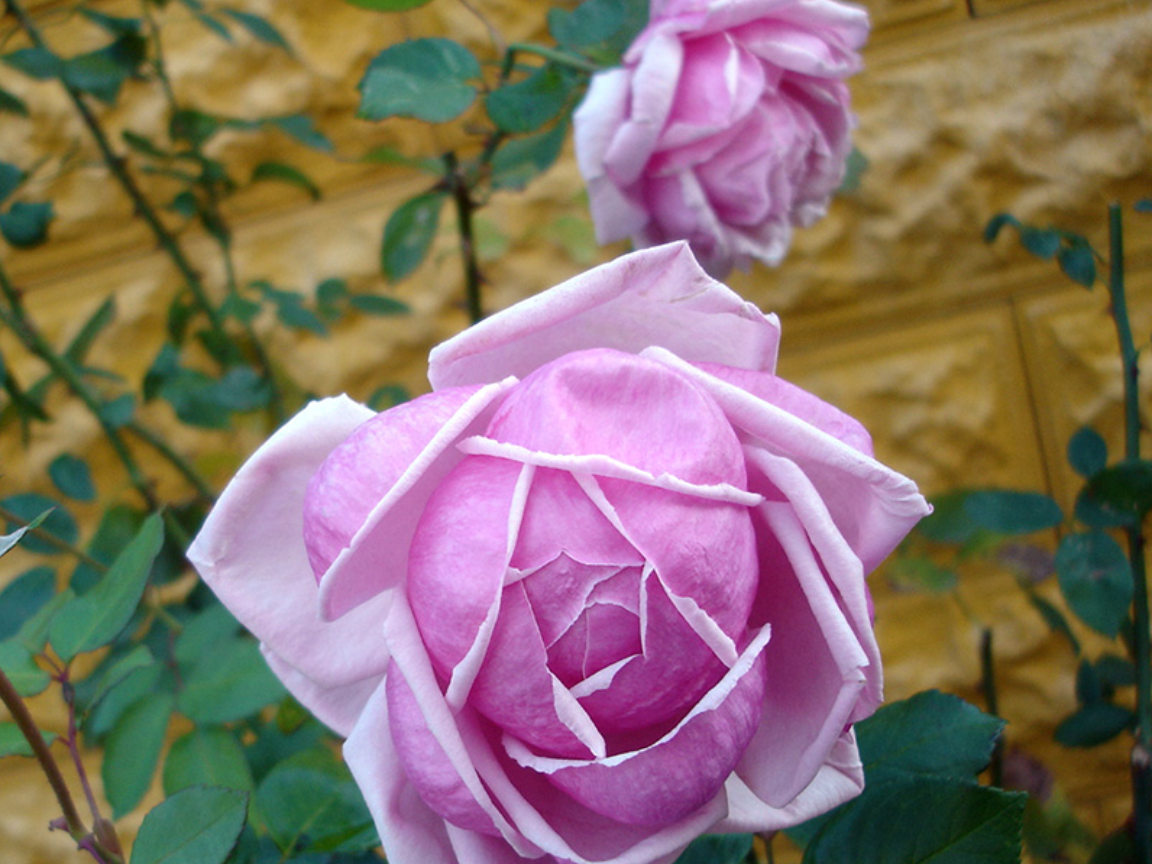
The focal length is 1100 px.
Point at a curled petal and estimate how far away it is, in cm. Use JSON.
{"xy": [612, 320], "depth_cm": 16.3}
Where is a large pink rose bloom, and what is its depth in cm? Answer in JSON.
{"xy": [575, 595], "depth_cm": 14.2}
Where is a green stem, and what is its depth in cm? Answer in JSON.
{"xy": [1144, 627], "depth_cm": 25.6}
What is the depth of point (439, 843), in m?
0.161
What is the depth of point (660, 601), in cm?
13.9
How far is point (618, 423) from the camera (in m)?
0.144
